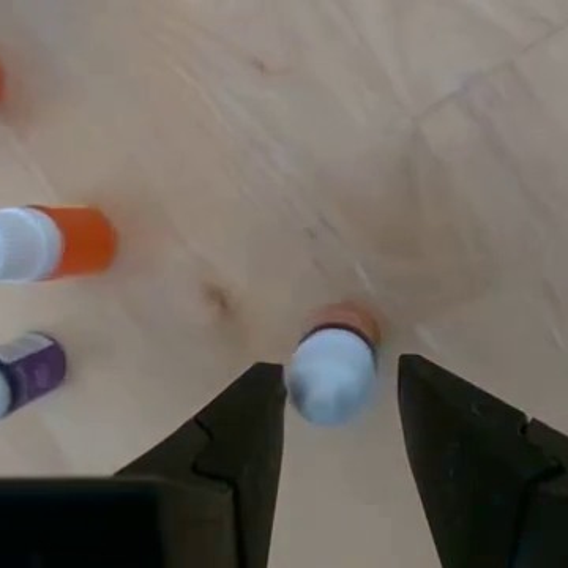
- left/right distance from the fingertips to the small white-capped bottle near [330, 373]
I need it in mm.
= left: 3
